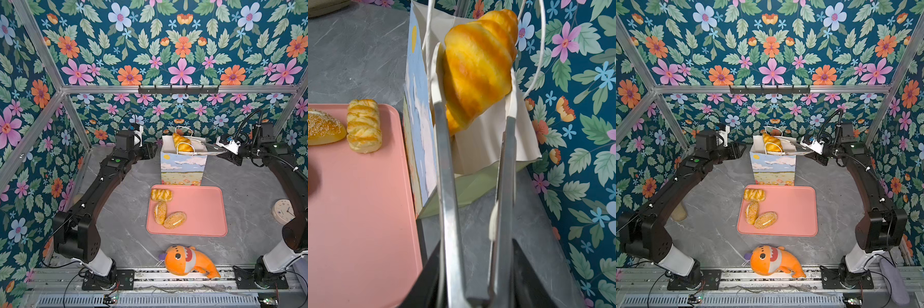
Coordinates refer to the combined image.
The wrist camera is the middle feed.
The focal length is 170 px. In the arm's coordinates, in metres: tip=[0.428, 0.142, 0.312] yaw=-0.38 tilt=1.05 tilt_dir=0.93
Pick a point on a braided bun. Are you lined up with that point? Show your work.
Braided bun: pixel (364, 125)
Going straight down, the gripper lands at: (474, 247)
Gap right in the picture ≈ -0.130 m
Gap up in the picture ≈ 0.209 m
Picture right, in the arm's axes = (cos(yaw), sin(yaw)) = (cos(-0.38), sin(-0.38)) = (0.929, -0.371)
Picture up, in the arm's axes = (-sin(yaw), cos(yaw)) = (0.371, 0.929)
Move = gap right × picture right + gap up × picture up = -0.130 × (0.929, -0.371) + 0.209 × (0.371, 0.929) = (-0.043, 0.242) m
Goal = tip + move = (0.428, 0.142) + (-0.043, 0.242) = (0.385, 0.384) m
Distance to move = √((-0.043)² + 0.242²) = 0.246 m
Lined up (within 0.02 m)? 0.246 ≥ 0.02, so no
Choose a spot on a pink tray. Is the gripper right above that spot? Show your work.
Pink tray: pixel (338, 213)
Going straight down, the gripper lands at: (474, 247)
Gap right in the picture ≈ -0.132 m
Gap up in the picture ≈ 0.059 m
Picture right, in the arm's axes = (cos(yaw), sin(yaw)) = (cos(-0.38), sin(-0.38)) = (0.929, -0.371)
Picture up, in the arm's axes = (-sin(yaw), cos(yaw)) = (0.371, 0.929)
Move = gap right × picture right + gap up × picture up = -0.132 × (0.929, -0.371) + 0.059 × (0.371, 0.929) = (-0.101, 0.104) m
Goal = tip + move = (0.428, 0.142) + (-0.101, 0.104) = (0.327, 0.246) m
Distance to move = √((-0.101)² + 0.104²) = 0.145 m
Lined up (within 0.02 m)? 0.145 ≥ 0.02, so no
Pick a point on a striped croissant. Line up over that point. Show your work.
Striped croissant: pixel (477, 69)
Going straight down, the gripper lands at: (474, 247)
Gap right in the picture ≈ -0.012 m
Gap up in the picture ≈ 0.094 m
Picture right, in the arm's axes = (cos(yaw), sin(yaw)) = (cos(-0.38), sin(-0.38)) = (0.929, -0.371)
Picture up, in the arm's axes = (-sin(yaw), cos(yaw)) = (0.371, 0.929)
Move = gap right × picture right + gap up × picture up = -0.012 × (0.929, -0.371) + 0.094 × (0.371, 0.929) = (0.024, 0.092) m
Goal = tip + move = (0.428, 0.142) + (0.024, 0.092) = (0.452, 0.234) m
Distance to move = √(0.024² + 0.092²) = 0.095 m
Lined up before the move (within 0.02 m)? 0.095 ≥ 0.02, so no
